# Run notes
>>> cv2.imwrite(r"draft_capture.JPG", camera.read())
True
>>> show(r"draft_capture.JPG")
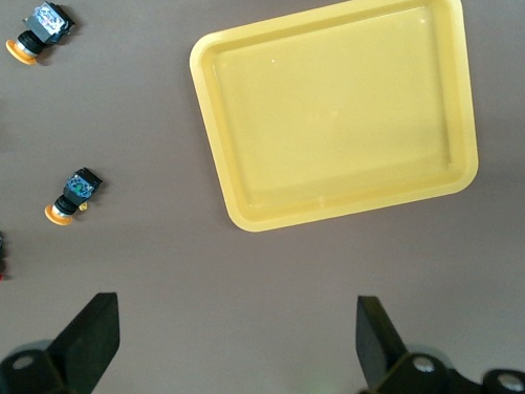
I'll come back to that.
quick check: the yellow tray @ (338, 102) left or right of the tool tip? From what I can see, right.
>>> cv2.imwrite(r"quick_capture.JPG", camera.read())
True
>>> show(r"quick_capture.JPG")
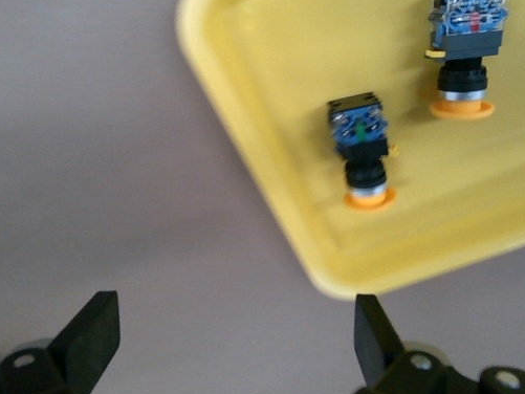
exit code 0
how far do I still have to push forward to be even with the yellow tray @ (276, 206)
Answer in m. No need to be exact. Around 0.13 meters to go.
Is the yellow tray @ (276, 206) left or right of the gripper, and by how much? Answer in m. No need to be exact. Roughly 0.02 meters right.
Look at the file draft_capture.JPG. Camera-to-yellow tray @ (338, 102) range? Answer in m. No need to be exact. 0.53 meters or so.
